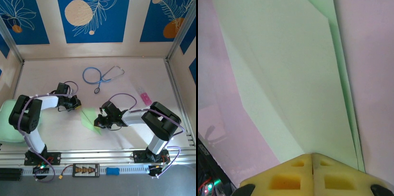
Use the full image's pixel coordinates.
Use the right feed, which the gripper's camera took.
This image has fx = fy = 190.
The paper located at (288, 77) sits 1.8in from the gripper's fingertips.
